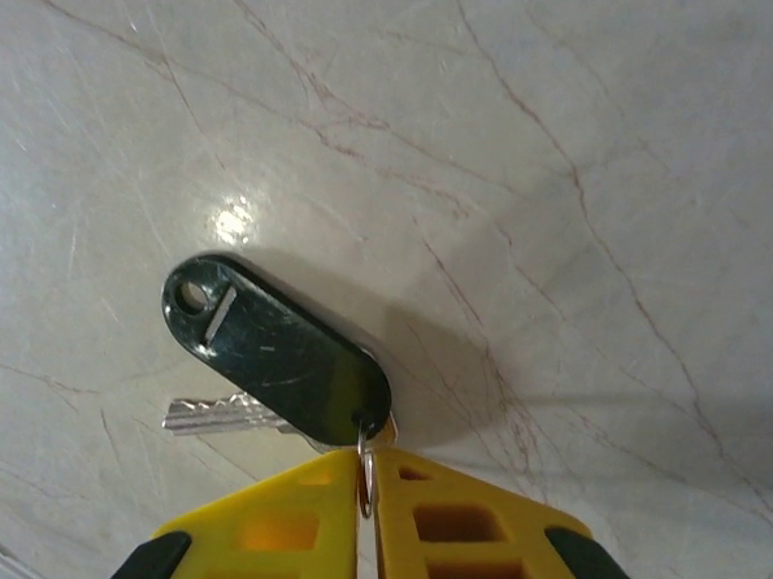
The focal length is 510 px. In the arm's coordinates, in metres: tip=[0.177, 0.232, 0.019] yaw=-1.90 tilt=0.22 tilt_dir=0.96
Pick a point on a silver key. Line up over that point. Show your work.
Silver key: pixel (217, 416)
Going straight down, the gripper lands at: (374, 445)
Offset right in the picture ~ -0.035 m
Offset up in the picture ~ 0.001 m
Picture right, in the arm's axes = (cos(yaw), sin(yaw)) = (cos(-1.90), sin(-1.90)) = (-0.323, -0.946)
Picture up, in the arm's axes = (-sin(yaw), cos(yaw)) = (0.946, -0.323)
Move = offset right * picture right + offset up * picture up = -0.035 * (-0.323, -0.946) + 0.001 * (0.946, -0.323) = (0.012, 0.033) m
Target = tip + move = (0.177, 0.232) + (0.012, 0.033) = (0.189, 0.265) m
Length of the move = sqrt(0.012**2 + 0.033**2) = 0.035 m
Already lined up (within 0.02 m)? 0.035 >= 0.02, so no
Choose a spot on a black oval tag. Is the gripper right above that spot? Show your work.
Black oval tag: pixel (279, 349)
Going straight down, the gripper lands at: (374, 445)
Offset right in the picture ~ -0.017 m
Offset up in the picture ~ 0.022 m
Picture right, in the arm's axes = (cos(yaw), sin(yaw)) = (cos(-1.90), sin(-1.90)) = (-0.323, -0.946)
Picture up, in the arm's axes = (-sin(yaw), cos(yaw)) = (0.946, -0.323)
Move = offset right * picture right + offset up * picture up = -0.017 * (-0.323, -0.946) + 0.022 * (0.946, -0.323) = (0.026, 0.009) m
Target = tip + move = (0.177, 0.232) + (0.026, 0.009) = (0.203, 0.241) m
Length of the move = sqrt(0.026**2 + 0.009**2) = 0.028 m
Lined up (within 0.02 m)? 0.028 >= 0.02, so no
